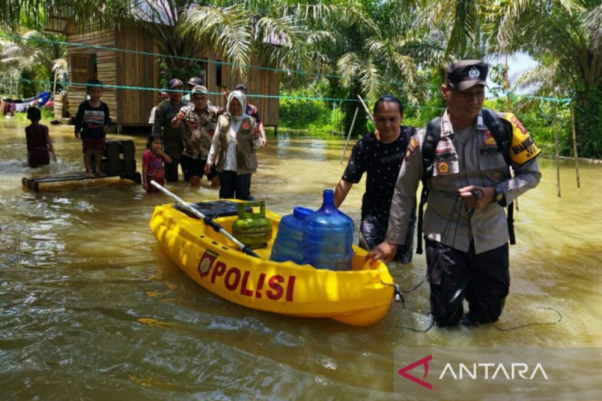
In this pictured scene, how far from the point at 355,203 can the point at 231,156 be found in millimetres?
2944

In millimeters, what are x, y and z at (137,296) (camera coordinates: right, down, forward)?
(-1349, 798, 4297)

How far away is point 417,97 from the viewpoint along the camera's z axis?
20.6 m

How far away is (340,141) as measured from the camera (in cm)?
2219

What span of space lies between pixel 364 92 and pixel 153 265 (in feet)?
51.6

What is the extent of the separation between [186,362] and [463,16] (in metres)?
8.40

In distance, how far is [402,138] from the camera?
4465 mm

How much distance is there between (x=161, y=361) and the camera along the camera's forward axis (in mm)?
3254

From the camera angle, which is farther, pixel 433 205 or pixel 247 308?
pixel 247 308

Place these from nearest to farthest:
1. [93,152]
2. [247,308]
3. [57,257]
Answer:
[247,308], [57,257], [93,152]

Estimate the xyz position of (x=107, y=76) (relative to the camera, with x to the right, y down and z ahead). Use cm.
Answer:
(-650, -414, 1744)

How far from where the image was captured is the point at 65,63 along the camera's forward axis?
91.1ft

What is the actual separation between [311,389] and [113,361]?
125 cm

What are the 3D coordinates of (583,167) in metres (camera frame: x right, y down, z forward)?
(7.88, -0.92, 14.50)

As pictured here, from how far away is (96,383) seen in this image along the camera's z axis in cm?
297

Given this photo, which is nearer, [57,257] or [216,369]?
[216,369]

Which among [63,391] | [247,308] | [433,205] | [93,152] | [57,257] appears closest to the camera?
[63,391]

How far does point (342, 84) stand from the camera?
19594 mm

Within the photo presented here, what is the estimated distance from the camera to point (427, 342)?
363cm

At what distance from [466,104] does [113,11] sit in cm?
1268

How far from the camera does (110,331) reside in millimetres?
3627

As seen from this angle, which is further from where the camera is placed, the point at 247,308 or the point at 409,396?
the point at 247,308

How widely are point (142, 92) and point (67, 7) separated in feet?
23.1
